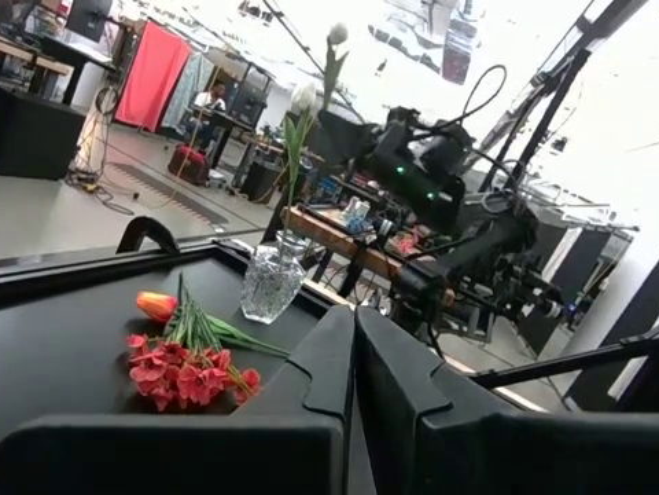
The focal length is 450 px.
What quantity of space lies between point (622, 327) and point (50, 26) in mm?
5369

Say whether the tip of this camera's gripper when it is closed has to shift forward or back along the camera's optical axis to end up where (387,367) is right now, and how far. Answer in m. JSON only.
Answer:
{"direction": "back", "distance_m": 0.036}

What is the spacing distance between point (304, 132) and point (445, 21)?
16.085ft

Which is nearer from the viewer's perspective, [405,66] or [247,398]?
[247,398]

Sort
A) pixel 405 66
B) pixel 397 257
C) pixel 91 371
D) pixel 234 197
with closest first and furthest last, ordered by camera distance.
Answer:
pixel 91 371 → pixel 397 257 → pixel 405 66 → pixel 234 197

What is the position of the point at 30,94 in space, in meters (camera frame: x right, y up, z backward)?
(-2.162, 1.109, -3.131)

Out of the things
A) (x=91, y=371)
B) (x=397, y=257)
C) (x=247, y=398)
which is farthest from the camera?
(x=397, y=257)

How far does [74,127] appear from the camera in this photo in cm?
332.1

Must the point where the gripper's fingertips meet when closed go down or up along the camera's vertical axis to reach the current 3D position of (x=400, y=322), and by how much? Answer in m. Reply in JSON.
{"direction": "down", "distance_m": 0.107}

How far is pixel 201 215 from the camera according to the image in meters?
4.429

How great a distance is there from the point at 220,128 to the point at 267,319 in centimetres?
521.5

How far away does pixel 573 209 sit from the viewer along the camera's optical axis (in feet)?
16.823

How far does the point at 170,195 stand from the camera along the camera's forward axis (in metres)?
4.581

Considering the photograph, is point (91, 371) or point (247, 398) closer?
point (91, 371)

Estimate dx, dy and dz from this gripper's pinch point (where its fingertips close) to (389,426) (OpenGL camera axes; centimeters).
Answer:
(0.3, -1.0, 3.6)

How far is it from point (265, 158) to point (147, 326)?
17.781 feet

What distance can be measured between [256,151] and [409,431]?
19.014 feet

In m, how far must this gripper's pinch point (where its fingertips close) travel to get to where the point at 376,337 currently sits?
0.024

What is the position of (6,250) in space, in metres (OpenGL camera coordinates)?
(-1.611, -0.016, -2.146)

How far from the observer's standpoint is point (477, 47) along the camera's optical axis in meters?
4.792

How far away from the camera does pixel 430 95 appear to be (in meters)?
4.960

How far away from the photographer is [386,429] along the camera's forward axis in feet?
0.247

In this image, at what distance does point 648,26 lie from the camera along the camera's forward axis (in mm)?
3465

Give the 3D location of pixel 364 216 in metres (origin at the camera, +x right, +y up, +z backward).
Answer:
(0.177, 0.158, -2.290)

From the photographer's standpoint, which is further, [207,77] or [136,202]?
[207,77]

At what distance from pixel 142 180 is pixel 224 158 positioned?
4.356ft

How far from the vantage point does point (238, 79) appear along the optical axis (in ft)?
16.990
